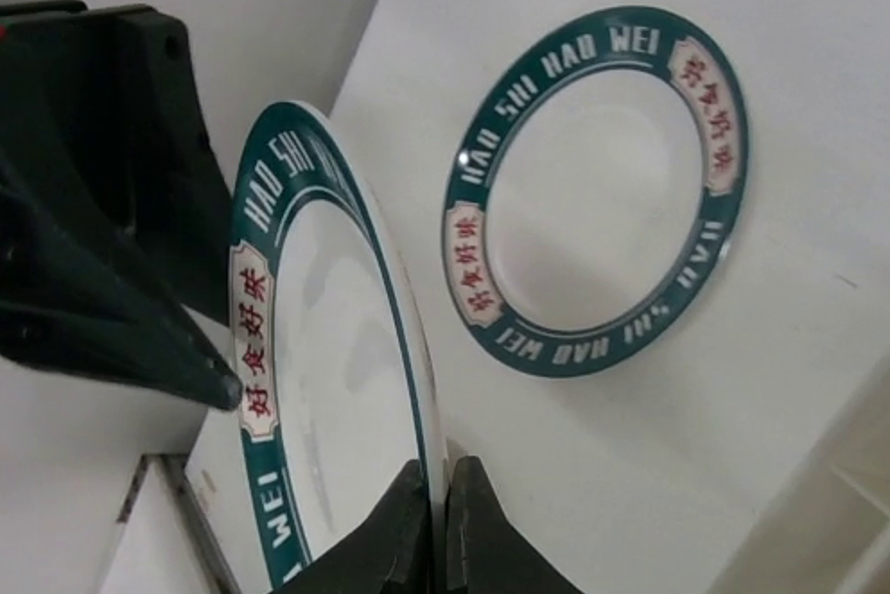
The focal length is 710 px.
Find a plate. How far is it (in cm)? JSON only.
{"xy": [578, 257], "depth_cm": 35.3}
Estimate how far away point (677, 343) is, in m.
0.313
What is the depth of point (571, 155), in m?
0.364
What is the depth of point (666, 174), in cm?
32.4
